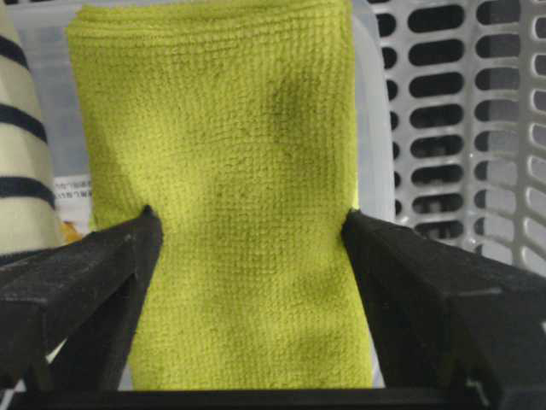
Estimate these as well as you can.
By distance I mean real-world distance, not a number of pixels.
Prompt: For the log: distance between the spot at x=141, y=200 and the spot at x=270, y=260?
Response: Roughly 0.04 m.

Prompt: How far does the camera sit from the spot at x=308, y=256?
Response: Roughly 0.16 m.

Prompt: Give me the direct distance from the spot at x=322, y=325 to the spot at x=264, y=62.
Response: Roughly 0.08 m.

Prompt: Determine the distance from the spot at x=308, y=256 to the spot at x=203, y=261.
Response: Roughly 0.03 m.

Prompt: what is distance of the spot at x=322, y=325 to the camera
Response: Roughly 0.17 m.

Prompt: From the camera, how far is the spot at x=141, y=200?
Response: Roughly 0.16 m.

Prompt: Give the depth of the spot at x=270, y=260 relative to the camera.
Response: Roughly 0.16 m.

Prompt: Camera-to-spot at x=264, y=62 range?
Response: Roughly 0.15 m.

